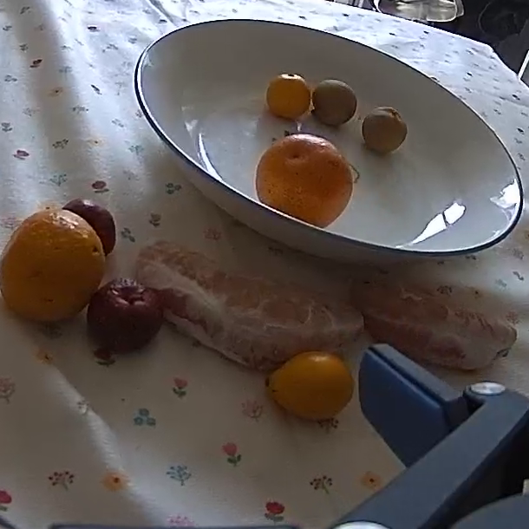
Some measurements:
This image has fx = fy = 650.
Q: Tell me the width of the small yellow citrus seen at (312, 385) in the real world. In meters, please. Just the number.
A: 0.026
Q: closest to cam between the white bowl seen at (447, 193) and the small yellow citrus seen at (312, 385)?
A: small yellow citrus
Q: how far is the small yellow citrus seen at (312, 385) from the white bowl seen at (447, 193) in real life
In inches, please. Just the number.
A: 6.7
